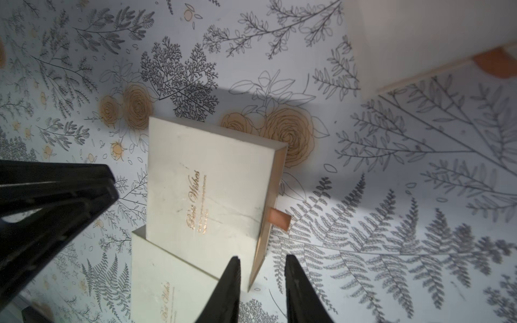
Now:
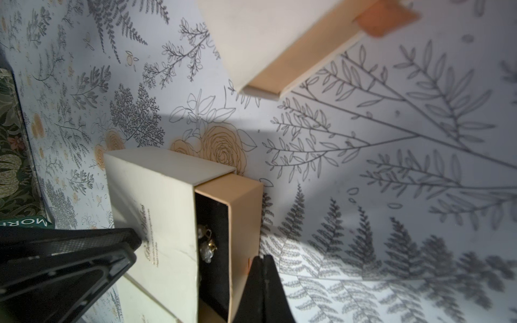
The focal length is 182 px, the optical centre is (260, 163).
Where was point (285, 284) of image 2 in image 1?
[325, 257]
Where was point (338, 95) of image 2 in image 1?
[420, 107]
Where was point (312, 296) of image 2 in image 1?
[349, 267]
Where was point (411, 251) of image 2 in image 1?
[445, 234]
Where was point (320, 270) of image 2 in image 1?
[363, 246]
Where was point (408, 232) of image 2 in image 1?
[446, 220]
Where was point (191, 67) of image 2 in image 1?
[273, 45]
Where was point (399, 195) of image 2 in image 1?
[447, 192]
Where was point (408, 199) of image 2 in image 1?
[453, 196]
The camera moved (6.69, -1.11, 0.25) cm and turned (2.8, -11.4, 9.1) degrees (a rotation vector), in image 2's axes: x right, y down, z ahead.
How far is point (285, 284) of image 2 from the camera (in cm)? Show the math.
Match in image 1: (325, 257)
Lens distortion: small, but non-square pixels can throw off triangulation
Depth by eye ≈ 11.5 cm
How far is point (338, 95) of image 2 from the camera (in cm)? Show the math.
Match in image 1: (420, 107)
Lens distortion: small
With the camera's turn undone = (420, 107) rotated by (-2.8, 11.4, -9.1) degrees = (480, 72)
Parallax in x = 480 - 338 = 142 px
Pixels from centre = 480 - 260 = 220 px
Depth = (focal length * move right - pixels from centre * move ahead) / parallax = (182 * 6.69 - 220 * 0.25) / 142 = (1217.58 - 55) / 142 = 1162.58 / 142 = 8.2 cm
